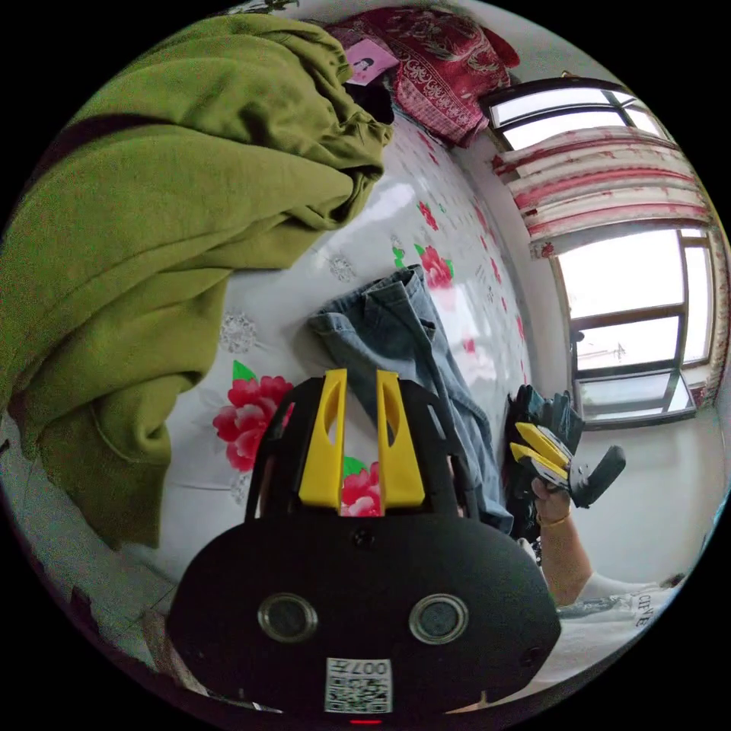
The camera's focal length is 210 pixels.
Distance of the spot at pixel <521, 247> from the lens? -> 1292 millimeters
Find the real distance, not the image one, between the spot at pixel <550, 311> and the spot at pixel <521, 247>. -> 599 millimeters
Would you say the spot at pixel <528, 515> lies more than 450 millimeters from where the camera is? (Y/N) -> Y
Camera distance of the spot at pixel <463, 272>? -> 586 millimeters
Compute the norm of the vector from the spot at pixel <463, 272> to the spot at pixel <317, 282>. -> 544 millimeters
